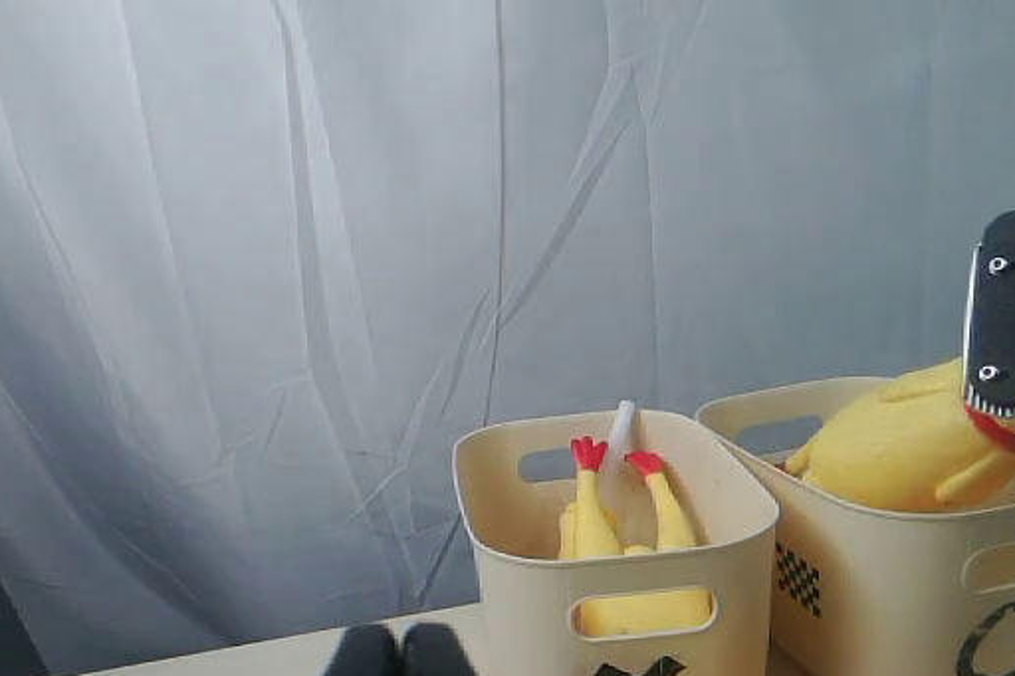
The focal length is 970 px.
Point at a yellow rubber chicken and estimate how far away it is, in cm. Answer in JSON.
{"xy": [906, 447], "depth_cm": 54.0}
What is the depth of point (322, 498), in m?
0.917
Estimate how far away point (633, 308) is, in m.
0.876
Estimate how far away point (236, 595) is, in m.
0.969
